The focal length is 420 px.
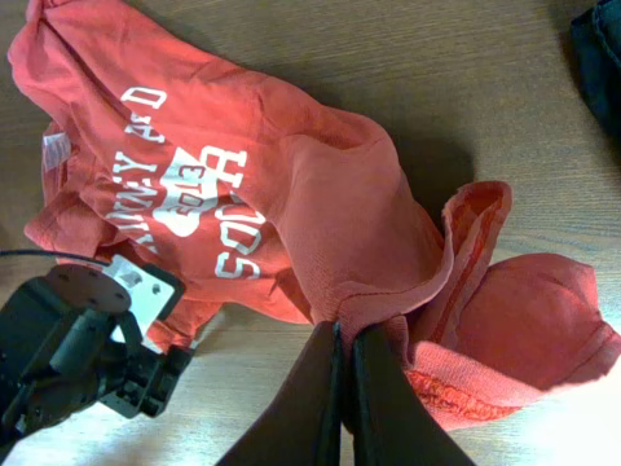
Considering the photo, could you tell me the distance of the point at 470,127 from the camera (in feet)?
1.216

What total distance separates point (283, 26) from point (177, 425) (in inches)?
18.11

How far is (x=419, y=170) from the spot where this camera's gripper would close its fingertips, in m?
0.324

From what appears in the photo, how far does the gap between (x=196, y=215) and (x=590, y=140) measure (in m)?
0.380

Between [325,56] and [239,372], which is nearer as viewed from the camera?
[325,56]

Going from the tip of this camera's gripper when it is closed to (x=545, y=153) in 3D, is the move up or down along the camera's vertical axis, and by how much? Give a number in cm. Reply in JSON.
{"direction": "up", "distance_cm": 10.5}

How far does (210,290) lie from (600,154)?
394 mm

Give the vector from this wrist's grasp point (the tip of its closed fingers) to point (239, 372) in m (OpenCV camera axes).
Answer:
(-0.085, 0.120, 0.380)

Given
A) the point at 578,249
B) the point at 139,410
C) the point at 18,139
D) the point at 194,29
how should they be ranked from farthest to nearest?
the point at 18,139, the point at 194,29, the point at 139,410, the point at 578,249

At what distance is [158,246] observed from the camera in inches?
18.45

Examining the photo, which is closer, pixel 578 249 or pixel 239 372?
pixel 578 249

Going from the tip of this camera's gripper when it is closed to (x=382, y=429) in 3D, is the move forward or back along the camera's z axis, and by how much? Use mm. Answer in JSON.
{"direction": "back", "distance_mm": 41}

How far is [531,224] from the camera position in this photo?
1.192 feet

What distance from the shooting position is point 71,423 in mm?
561

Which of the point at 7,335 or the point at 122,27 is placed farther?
the point at 122,27

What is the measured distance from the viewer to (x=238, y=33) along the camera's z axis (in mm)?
431

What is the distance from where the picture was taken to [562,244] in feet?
1.169

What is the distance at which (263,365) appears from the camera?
0.465 meters

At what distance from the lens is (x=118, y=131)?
45.9cm

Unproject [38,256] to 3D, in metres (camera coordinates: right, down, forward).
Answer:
(-0.334, 0.030, 0.545)

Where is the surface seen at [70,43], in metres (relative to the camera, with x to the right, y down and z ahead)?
(-0.258, -0.205, 0.473)

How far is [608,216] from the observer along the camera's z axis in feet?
1.124

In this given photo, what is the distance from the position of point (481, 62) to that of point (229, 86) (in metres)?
0.237

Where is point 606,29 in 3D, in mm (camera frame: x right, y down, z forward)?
(203, -140, 268)

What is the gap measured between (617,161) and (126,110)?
0.481 m

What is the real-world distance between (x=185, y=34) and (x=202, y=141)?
11.9 centimetres

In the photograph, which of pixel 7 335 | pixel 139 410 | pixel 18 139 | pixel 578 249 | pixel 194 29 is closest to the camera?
pixel 7 335
